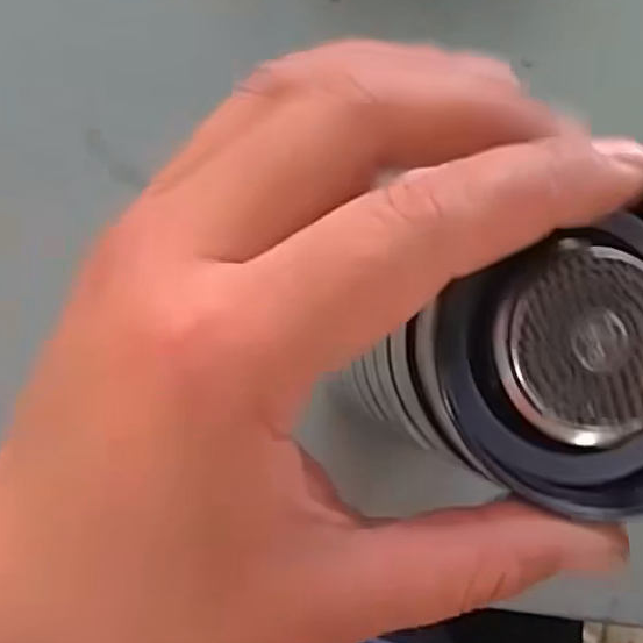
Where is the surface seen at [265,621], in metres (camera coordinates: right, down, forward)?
(-0.010, 0.056, 0.142)

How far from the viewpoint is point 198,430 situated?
0.122m

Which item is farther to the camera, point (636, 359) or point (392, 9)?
point (392, 9)

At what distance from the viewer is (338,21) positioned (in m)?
0.376

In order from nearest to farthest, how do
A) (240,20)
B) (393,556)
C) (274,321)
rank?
1. (274,321)
2. (393,556)
3. (240,20)

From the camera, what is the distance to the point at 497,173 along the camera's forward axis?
125 mm

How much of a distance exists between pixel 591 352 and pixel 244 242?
73mm

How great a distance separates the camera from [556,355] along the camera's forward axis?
148 mm

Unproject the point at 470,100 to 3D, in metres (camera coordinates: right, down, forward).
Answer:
(0.028, -0.042, 0.138)

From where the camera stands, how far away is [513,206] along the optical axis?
125 mm

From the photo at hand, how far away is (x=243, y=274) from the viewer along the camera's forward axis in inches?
4.88

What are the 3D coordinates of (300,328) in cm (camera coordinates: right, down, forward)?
(-0.3, 0.1, 11.8)

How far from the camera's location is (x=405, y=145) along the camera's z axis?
134 mm

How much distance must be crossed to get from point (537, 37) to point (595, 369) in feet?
0.984

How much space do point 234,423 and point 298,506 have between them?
0.078 ft

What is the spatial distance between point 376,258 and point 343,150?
2.3 centimetres

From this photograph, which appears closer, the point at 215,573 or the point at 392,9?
the point at 215,573

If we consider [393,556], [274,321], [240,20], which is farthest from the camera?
[240,20]

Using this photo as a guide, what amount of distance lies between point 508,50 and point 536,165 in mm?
296

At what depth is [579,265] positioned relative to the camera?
14.9 centimetres

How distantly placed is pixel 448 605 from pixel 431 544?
1.1cm

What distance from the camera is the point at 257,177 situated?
0.129 metres

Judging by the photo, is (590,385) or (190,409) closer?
(190,409)
